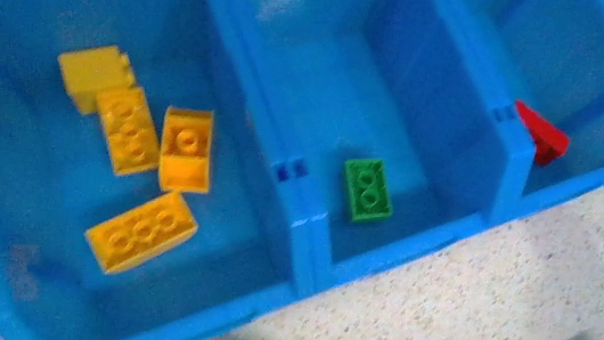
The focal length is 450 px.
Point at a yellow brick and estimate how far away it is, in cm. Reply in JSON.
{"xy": [153, 227], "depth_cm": 30.3}
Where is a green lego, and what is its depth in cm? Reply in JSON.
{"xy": [368, 192], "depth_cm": 35.3}
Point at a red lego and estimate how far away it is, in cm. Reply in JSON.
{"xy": [551, 140], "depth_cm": 40.7}
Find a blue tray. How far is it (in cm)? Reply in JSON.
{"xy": [333, 49], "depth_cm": 41.1}
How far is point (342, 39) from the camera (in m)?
0.417
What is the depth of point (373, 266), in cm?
30.4
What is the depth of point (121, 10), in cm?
30.2
